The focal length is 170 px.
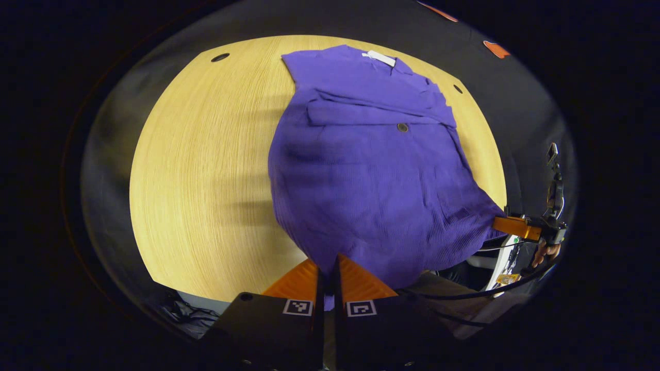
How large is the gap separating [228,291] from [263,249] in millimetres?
115

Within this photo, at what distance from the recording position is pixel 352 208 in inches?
7.15

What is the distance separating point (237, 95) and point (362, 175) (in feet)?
0.869

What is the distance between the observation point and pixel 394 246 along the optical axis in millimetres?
180

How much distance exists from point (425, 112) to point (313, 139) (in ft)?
0.703

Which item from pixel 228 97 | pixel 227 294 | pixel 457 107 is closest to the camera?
pixel 227 294

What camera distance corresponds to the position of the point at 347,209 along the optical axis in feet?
0.591

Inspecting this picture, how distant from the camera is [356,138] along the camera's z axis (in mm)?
202

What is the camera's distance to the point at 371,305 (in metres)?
0.056

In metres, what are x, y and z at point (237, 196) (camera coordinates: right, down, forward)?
(-0.124, 0.013, 0.196)

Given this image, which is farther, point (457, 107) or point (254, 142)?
point (457, 107)

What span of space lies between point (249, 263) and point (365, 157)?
0.224 metres

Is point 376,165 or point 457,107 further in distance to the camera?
point 457,107

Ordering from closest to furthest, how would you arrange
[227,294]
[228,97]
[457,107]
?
1. [227,294]
2. [228,97]
3. [457,107]

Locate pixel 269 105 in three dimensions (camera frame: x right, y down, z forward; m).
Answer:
(-0.096, -0.150, 0.221)

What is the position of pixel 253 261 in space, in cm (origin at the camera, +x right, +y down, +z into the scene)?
(-10.5, 11.4, 18.8)

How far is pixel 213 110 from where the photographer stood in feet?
0.668

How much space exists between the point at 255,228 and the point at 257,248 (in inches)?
1.28

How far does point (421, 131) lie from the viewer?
23.1 centimetres

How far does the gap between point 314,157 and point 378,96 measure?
0.529 ft

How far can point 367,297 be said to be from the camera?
0.216 feet

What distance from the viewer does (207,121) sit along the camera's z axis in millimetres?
200

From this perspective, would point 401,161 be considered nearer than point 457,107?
Yes
